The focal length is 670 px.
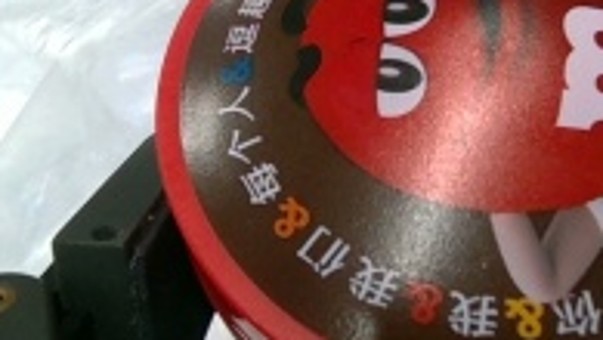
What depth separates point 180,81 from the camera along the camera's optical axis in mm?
79

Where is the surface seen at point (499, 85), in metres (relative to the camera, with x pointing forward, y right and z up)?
(0.074, 0.022, 0.010)

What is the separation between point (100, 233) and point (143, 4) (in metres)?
0.212

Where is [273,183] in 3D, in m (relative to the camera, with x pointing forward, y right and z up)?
(0.071, -0.003, -0.001)

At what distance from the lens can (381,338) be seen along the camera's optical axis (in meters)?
0.062

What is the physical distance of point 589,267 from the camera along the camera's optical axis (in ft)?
0.206

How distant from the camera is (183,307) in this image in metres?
0.087

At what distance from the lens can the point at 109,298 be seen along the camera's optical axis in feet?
0.250

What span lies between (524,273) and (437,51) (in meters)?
0.028

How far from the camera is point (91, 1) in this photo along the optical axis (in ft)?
0.896

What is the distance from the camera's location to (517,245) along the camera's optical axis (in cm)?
6.5

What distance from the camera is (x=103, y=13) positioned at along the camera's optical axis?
0.271m

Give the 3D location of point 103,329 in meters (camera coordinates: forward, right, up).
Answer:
(0.078, -0.022, -0.018)

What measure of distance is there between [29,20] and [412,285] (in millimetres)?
246

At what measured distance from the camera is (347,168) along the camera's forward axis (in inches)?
2.80

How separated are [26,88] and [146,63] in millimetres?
43

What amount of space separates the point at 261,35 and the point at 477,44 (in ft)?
0.084

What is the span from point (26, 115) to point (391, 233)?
0.704ft
